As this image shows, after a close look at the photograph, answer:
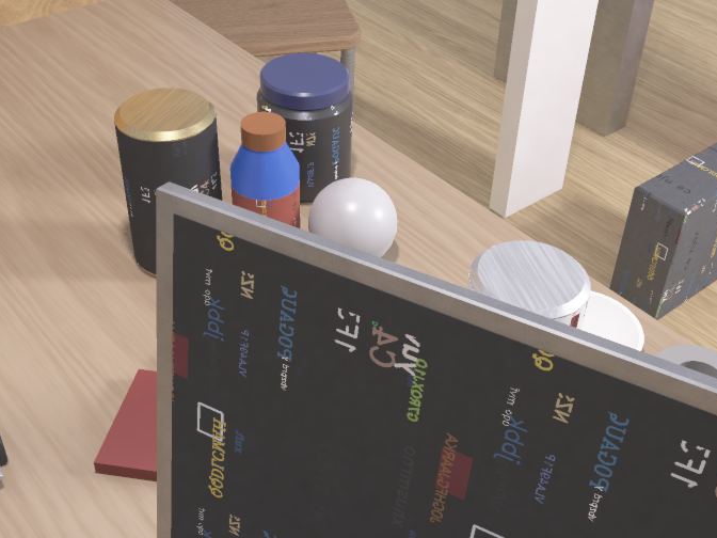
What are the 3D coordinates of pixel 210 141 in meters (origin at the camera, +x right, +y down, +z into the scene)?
(-0.098, -0.084, 0.645)

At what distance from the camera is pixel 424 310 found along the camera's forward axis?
355mm

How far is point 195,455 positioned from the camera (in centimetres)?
45.3

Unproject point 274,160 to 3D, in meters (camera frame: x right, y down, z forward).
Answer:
(-0.056, -0.073, 0.651)

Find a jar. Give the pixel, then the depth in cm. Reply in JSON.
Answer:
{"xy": [312, 115], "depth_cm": 72.3}

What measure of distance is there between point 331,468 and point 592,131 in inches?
87.58

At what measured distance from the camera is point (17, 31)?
0.995 metres

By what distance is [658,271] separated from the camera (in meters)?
1.857

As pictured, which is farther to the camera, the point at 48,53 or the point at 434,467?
the point at 48,53

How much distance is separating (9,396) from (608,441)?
0.405 metres

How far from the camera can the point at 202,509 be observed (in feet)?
1.535

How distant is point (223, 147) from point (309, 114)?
13.9cm

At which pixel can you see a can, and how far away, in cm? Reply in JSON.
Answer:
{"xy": [163, 154], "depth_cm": 62.7}

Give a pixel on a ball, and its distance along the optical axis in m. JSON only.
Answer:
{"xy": [354, 216], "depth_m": 0.671}

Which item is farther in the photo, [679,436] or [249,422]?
[249,422]

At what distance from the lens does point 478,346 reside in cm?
35.0

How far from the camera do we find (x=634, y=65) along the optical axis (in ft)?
7.849

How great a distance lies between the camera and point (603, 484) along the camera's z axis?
349 millimetres

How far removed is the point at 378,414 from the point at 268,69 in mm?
417

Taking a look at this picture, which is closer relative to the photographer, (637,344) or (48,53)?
(637,344)
